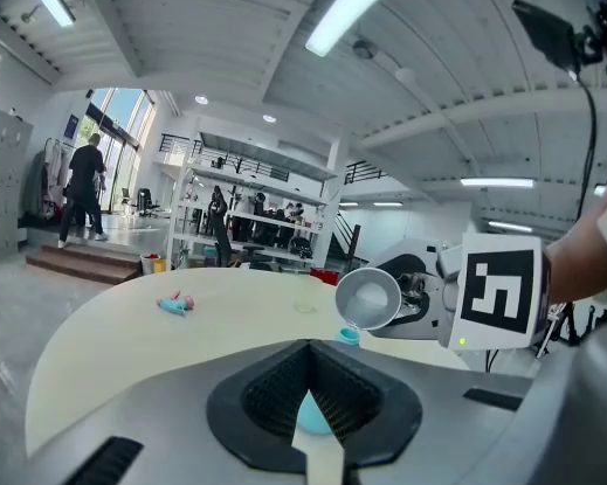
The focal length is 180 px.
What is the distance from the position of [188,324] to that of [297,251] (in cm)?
213.0

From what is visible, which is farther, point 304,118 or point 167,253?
point 304,118

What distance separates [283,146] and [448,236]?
7.433 meters

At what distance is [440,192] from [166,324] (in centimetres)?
549.9

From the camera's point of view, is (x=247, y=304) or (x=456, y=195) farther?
(x=456, y=195)

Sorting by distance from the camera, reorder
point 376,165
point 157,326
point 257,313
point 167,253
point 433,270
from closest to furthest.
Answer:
point 433,270
point 157,326
point 257,313
point 167,253
point 376,165

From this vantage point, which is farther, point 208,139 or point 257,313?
point 208,139

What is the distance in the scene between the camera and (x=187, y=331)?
11.41 inches

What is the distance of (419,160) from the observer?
3002 millimetres

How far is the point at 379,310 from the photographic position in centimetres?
20.0

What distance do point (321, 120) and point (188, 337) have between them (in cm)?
325.7

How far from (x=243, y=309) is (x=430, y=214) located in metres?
5.508

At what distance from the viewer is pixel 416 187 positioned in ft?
12.413

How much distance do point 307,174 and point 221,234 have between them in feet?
5.731

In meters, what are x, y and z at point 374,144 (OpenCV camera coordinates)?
(1.220, -1.714, 2.749)

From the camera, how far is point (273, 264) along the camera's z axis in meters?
2.135

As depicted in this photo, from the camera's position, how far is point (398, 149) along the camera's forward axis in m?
2.915

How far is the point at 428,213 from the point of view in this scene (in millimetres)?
4398

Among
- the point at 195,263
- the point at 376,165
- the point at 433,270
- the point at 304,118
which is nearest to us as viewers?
the point at 433,270

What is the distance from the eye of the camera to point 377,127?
251.6cm

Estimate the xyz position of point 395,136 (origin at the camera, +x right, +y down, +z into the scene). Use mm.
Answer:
(1399, -1651, 2327)

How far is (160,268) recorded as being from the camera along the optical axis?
180.1 cm

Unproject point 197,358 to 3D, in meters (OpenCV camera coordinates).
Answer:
(-0.180, 0.192, 0.234)
